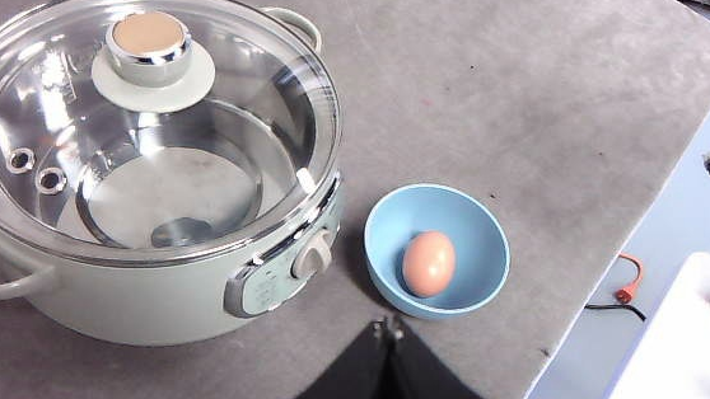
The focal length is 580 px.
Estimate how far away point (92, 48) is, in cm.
39.7
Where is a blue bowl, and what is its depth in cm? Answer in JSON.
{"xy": [412, 210], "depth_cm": 49.6}
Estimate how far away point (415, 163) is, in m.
0.572
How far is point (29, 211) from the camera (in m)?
0.329
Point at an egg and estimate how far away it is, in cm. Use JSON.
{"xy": [430, 258], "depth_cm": 46.5}
